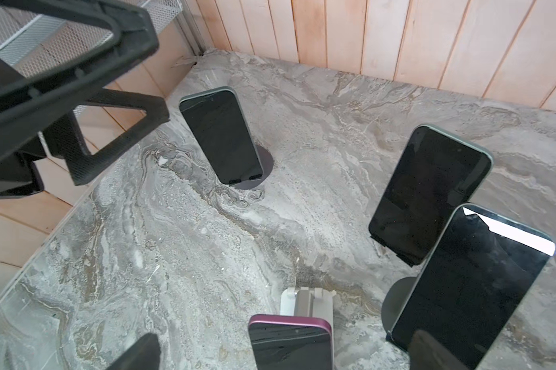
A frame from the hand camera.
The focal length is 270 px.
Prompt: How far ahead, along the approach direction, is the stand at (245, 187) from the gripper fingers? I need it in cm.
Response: About 34.4 centimetres, forward only.

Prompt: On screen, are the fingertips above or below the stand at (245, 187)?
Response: The fingertips appear below the stand at (245, 187) in the picture.

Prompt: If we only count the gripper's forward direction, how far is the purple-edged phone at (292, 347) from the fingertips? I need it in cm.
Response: The purple-edged phone at (292, 347): 8.7 centimetres.

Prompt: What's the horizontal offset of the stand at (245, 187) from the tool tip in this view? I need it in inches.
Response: My estimate is 2.4 inches to the left.

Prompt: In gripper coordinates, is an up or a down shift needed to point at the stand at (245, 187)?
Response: Shift down.

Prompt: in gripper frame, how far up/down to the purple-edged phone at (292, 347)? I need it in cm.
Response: It's 12.5 centimetres down in the gripper's frame.

